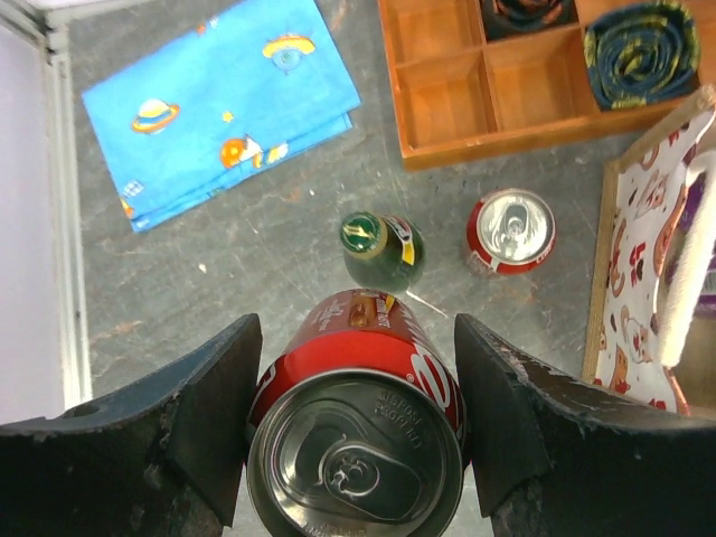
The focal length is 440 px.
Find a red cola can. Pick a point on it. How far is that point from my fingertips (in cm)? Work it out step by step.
Where the fingertips would meet: pixel (357, 324), depth ≈ 14.9 cm
Red cola can: pixel (359, 425), depth ≈ 10.5 cm
Ahead = object depth - fingertip depth = 10.5 - 14.9 = -4.4 cm
Right of the fingertips ≈ 0.1 cm
Down from the fingertips ≈ 1.9 cm
Total distance = √(ahead² + right² + down²) = √((-4.4)² + 0.1² + 1.9²) = 4.8 cm
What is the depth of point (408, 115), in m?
0.439
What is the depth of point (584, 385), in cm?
8.8
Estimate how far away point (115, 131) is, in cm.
48.9
